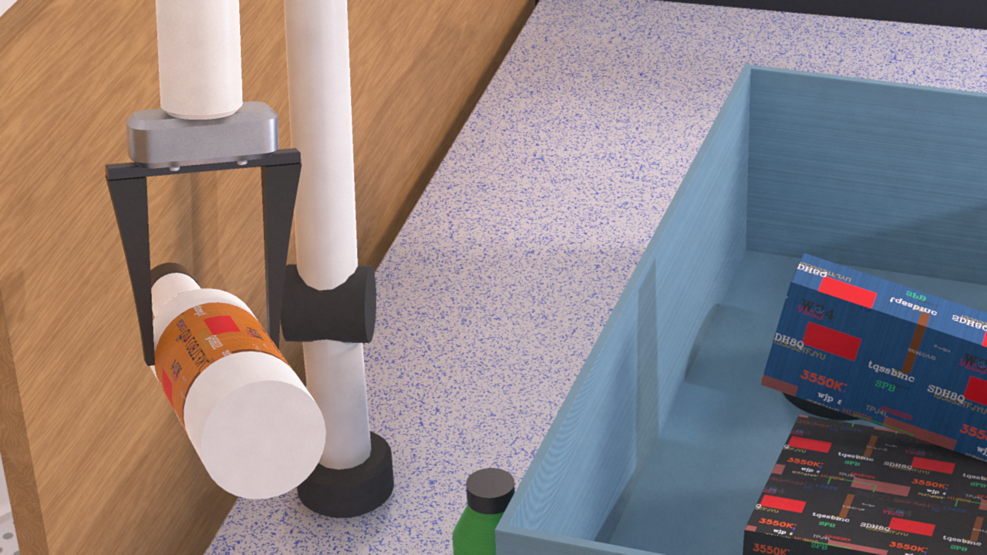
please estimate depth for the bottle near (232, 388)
3.5 feet
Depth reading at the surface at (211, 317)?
3.7 feet
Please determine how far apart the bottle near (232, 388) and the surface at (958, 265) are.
2.9 feet
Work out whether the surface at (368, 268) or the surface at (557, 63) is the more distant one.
The surface at (557, 63)
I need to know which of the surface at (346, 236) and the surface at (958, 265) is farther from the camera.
The surface at (958, 265)
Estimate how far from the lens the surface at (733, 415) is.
5.4 feet
